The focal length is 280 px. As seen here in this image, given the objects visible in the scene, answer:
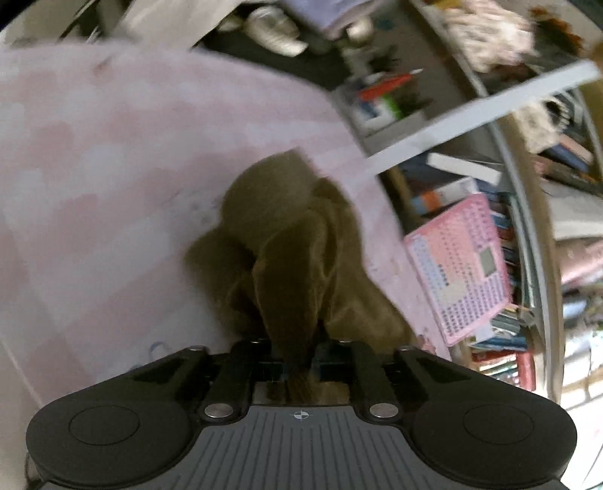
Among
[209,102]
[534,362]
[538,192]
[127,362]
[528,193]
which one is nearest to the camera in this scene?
[127,362]

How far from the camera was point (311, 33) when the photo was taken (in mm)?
346

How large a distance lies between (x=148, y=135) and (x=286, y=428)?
0.582 feet

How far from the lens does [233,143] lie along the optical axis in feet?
0.705

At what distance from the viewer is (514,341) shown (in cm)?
61.7

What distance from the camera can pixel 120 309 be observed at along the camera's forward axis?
0.109 meters

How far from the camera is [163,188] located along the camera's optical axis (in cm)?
14.9

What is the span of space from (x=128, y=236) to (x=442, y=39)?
0.694m

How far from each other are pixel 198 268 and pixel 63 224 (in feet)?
0.265

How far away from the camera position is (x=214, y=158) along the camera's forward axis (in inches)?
7.55

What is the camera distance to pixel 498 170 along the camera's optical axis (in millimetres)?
447

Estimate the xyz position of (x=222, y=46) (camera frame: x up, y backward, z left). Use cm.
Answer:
(25.5, -25.5, 9.5)

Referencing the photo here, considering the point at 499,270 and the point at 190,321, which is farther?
the point at 499,270

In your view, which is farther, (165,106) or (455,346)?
(455,346)

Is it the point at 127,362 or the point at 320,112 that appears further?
the point at 320,112

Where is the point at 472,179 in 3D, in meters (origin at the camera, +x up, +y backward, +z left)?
(0.162, -0.479, -0.344)

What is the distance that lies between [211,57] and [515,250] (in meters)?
0.703

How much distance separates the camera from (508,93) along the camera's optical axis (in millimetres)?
351

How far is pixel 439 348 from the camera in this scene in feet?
1.761

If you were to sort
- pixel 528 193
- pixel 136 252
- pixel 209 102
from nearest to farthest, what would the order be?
pixel 136 252 → pixel 209 102 → pixel 528 193

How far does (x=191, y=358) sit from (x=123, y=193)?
3.94 inches

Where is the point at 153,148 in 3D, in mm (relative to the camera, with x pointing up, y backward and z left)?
(70, -149, 93)

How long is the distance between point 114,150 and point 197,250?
79 mm
